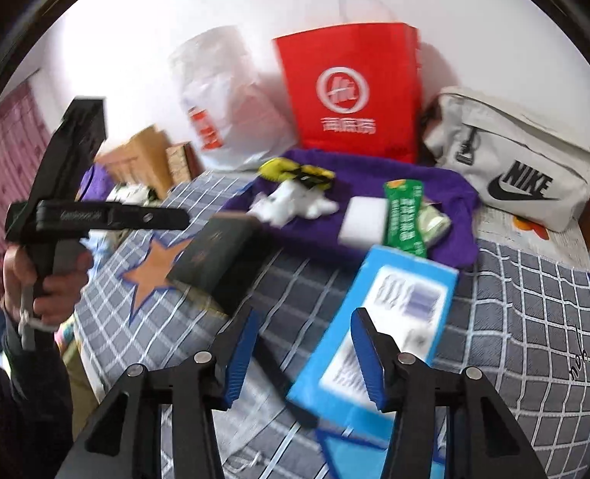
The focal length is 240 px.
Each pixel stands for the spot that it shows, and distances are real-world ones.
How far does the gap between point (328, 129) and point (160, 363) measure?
0.46 m

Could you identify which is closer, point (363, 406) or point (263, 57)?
point (363, 406)

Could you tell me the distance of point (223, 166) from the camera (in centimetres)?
51.6

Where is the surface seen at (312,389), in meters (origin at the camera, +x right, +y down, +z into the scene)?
(0.012, 0.106, 0.143)

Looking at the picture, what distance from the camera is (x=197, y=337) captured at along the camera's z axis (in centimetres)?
25.2

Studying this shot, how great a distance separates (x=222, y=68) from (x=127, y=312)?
447 millimetres

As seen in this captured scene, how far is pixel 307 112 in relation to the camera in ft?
1.31

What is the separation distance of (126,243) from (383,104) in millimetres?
559

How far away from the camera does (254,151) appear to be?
458mm

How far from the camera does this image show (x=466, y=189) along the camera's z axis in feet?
0.91

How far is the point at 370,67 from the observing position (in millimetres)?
275

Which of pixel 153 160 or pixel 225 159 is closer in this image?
pixel 225 159

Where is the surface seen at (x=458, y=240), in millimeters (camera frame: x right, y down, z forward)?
(194, -1, 233)

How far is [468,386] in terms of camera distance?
51 mm

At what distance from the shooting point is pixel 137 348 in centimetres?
25.1

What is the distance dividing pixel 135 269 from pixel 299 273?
31.4cm

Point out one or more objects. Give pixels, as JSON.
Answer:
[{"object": "blue box", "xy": [379, 329]}]

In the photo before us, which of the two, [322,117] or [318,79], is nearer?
[318,79]
